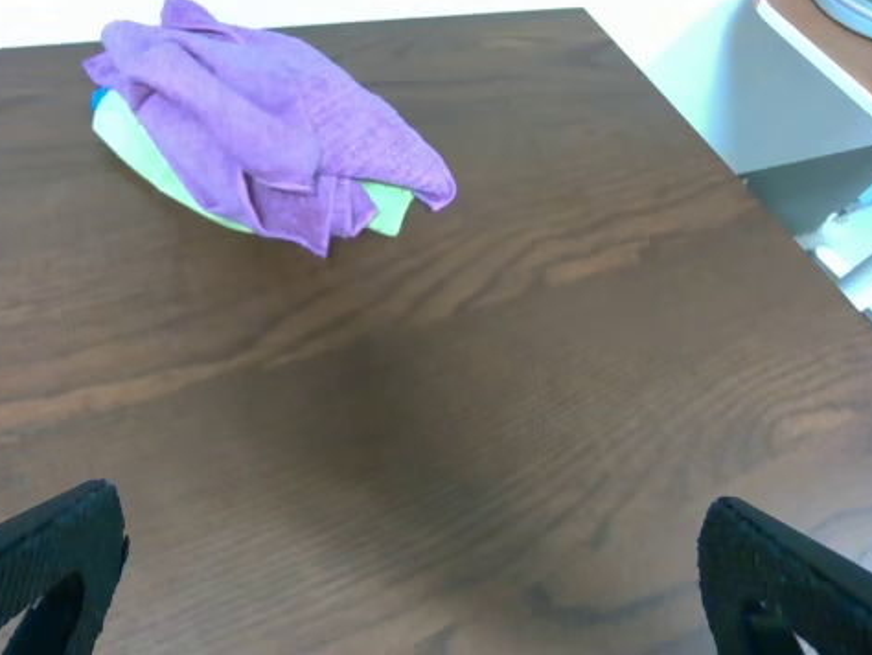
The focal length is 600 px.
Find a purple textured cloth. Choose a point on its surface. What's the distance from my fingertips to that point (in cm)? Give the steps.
Where the fingertips would meet: at (407, 540), depth: about 9.5 cm
Purple textured cloth: at (263, 122), depth: about 36.9 cm
Forward = object depth - fingertip depth = 36.9 - 9.5 = 27.4 cm
Right of the fingertips: about -8.9 cm
Down from the fingertips: about -15.8 cm
Distance = sqrt(forward^2 + right^2 + down^2) = sqrt(27.4^2 + (-8.9)^2 + (-15.8)^2) = 32.9 cm
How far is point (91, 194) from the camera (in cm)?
42.4
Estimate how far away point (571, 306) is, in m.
0.458
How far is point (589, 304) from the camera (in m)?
0.462
